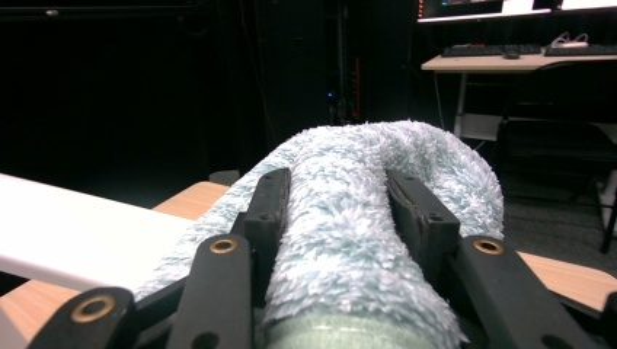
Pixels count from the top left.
Query: does the point at 88,13 sit closer to the lens than the point at 559,230 does
Result: Yes.
Query: What's the front-to-back distance from the point at 120,165 to the point at 469,53, relative to the camera? (Unit: m)
Result: ~0.27 m.
Query: Is it the point at 329,42 or the point at 236,327 that's farther from the camera?
Result: The point at 329,42.
Query: What's the z-distance of the point at 540,194 from the camera? (Unit: m)
Result: ~1.56 m.
Query: For the log: distance between the point at 88,13 and the point at 540,194? (Unit: m)
Result: ~2.10 m.
